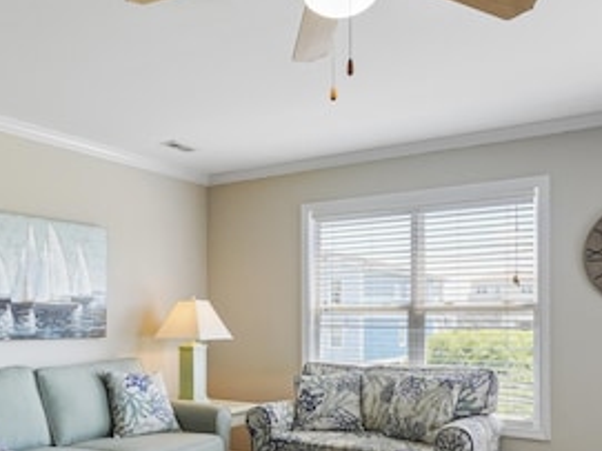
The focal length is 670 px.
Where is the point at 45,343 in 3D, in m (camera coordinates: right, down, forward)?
(-1.65, 0.75, 4.09)

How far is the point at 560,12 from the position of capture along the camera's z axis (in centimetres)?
298

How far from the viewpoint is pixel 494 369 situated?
4503 mm

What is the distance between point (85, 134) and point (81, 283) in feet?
3.21

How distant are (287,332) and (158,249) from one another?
1198 mm

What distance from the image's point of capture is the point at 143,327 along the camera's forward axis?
193 inches

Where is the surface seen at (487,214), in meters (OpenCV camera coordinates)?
(1.19, -0.04, 4.71)

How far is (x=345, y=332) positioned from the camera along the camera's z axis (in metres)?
5.10

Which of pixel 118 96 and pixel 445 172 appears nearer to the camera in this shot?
pixel 118 96

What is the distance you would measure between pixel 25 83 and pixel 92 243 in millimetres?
1354

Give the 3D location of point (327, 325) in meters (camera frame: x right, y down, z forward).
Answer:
(0.19, 0.78, 5.19)

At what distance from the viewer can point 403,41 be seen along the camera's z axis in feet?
10.3

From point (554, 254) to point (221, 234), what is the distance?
2.54m

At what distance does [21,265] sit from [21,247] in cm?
11

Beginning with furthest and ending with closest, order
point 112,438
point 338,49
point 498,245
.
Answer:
point 498,245 > point 112,438 > point 338,49

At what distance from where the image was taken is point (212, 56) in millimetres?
3186

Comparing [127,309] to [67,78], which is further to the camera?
[127,309]

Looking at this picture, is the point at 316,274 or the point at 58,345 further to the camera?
the point at 316,274

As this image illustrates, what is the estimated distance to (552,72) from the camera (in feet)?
12.0

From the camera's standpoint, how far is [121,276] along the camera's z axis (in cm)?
474

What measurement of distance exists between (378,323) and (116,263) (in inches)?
76.7

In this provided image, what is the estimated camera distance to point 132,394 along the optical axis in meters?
4.01

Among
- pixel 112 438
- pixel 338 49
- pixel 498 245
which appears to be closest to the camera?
pixel 338 49
